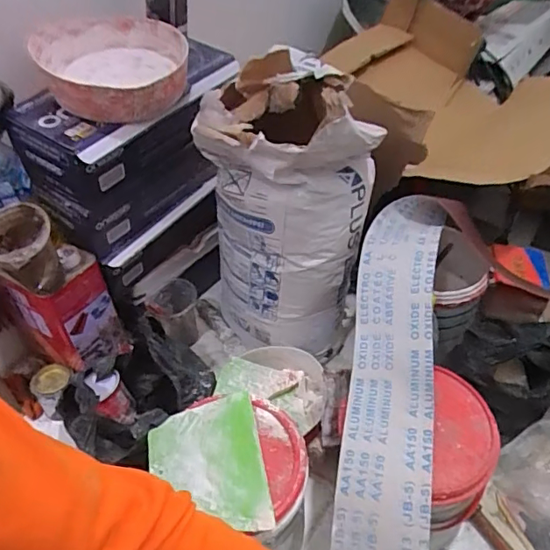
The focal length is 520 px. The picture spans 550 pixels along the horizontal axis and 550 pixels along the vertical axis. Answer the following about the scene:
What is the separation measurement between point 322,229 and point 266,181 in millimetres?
100

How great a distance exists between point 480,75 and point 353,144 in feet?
2.36

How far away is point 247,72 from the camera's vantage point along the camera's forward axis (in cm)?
64.5

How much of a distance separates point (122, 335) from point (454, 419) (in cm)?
58.1

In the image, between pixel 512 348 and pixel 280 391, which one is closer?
pixel 512 348

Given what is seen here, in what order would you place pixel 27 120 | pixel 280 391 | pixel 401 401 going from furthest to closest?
pixel 280 391, pixel 27 120, pixel 401 401

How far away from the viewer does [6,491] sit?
0.837ft

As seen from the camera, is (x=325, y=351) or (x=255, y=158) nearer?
(x=255, y=158)

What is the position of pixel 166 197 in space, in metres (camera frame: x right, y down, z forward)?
(-0.176, -0.126, 0.844)

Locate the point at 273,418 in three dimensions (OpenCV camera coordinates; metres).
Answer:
(-0.002, 0.175, 0.634)

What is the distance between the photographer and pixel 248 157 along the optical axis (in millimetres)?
649

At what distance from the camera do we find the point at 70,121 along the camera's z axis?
711 millimetres

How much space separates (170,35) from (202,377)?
1.692 ft

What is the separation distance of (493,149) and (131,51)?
68.2 cm

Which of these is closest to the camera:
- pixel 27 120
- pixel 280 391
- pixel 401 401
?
pixel 401 401

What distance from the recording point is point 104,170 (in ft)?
2.34

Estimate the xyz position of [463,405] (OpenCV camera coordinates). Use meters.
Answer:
(0.232, 0.161, 0.638)

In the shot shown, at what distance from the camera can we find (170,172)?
0.82m

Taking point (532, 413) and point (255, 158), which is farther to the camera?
point (532, 413)

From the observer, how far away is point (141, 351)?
2.874ft

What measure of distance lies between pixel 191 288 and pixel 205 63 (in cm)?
38.2

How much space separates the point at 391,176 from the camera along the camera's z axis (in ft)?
2.72

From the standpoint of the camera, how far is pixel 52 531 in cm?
27.3
